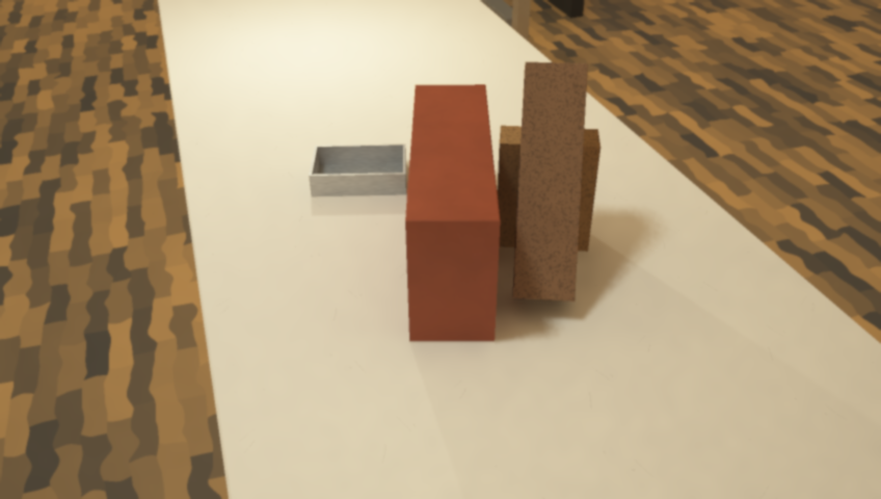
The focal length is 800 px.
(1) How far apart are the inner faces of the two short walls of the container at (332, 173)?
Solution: 3.9 in.
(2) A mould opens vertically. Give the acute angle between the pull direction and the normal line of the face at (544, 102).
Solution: 57°.
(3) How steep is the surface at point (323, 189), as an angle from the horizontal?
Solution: 90°.
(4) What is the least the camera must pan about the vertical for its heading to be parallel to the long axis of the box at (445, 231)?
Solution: 0°.
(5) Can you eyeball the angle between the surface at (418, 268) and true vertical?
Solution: 0°.
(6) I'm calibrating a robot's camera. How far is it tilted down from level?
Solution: 35°.
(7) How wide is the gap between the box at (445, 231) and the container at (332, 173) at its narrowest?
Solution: 0.5 in.
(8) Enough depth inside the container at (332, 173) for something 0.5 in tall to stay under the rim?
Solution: Yes.
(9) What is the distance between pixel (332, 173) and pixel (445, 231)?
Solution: 13.1 in.
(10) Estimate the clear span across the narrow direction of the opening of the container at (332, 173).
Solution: 2.5 in.
